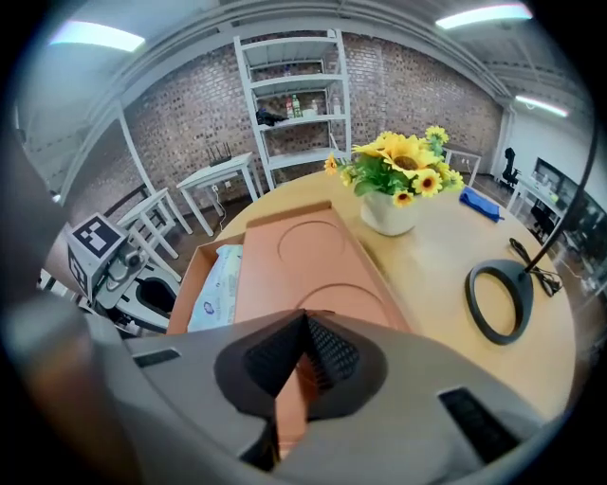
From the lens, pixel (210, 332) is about 6.2cm away.
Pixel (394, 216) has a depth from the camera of 23.3cm.
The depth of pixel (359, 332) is 6.9cm.
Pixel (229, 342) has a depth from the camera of 5.6cm.
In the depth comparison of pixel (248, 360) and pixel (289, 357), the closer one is pixel (248, 360).
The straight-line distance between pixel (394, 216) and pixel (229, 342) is 28.2cm.
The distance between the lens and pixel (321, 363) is 8.4cm.
